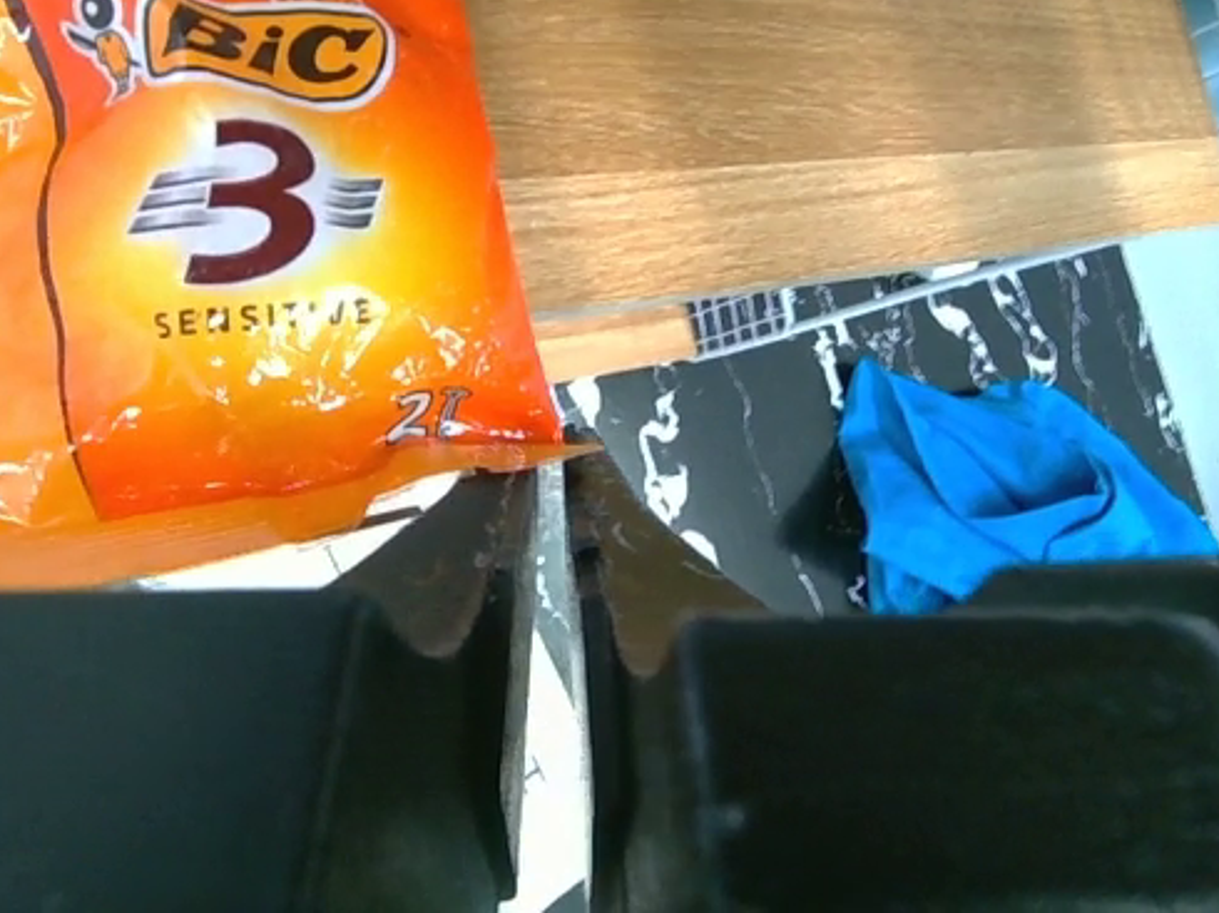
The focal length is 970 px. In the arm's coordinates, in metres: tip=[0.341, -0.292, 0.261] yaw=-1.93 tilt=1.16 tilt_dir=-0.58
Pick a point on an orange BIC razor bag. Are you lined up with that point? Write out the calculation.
Orange BIC razor bag: at (235, 322)
Going straight down, the gripper lands at: (555, 451)
Gap right in the image ~ -0.052 m
Gap up in the image ~ 0.008 m
Image right, in the arm's axes = (cos(yaw), sin(yaw)) = (cos(-1.93), sin(-1.93)) = (-0.352, -0.936)
Image up, in the arm's axes = (-sin(yaw), cos(yaw)) = (0.936, -0.352)
Move = gap right * image right + gap up * image up = -0.052 * (-0.352, -0.936) + 0.008 * (0.936, -0.352) = (0.026, 0.046) m
Goal = tip + move = (0.341, -0.292) + (0.026, 0.046) = (0.367, -0.246) m
Distance to move = sqrt(0.026**2 + 0.046**2) = 0.053 m
Lined up (within 0.02 m)? 0.053 >= 0.02, so no
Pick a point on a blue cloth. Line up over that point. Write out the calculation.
Blue cloth: at (998, 478)
Going straight down, the gripper lands at: (555, 451)
Gap right in the image ~ 0.365 m
Gap up in the image ~ 0.029 m (measured parallel to the ground, though from here the point appears below the landing spot)
Image right, in the arm's axes = (cos(yaw), sin(yaw)) = (cos(-1.93), sin(-1.93)) = (-0.352, -0.936)
Image up, in the arm's axes = (-sin(yaw), cos(yaw)) = (0.936, -0.352)
Move = gap right * image right + gap up * image up = 0.365 * (-0.352, -0.936) + 0.029 * (0.936, -0.352) = (-0.101, -0.352) m
Goal = tip + move = (0.341, -0.292) + (-0.101, -0.352) = (0.240, -0.644) m
Distance to move = sqrt((-0.101)**2 + (-0.352)**2) = 0.366 m
Lined up to begin with (within 0.02 m)? 0.366 >= 0.02, so no
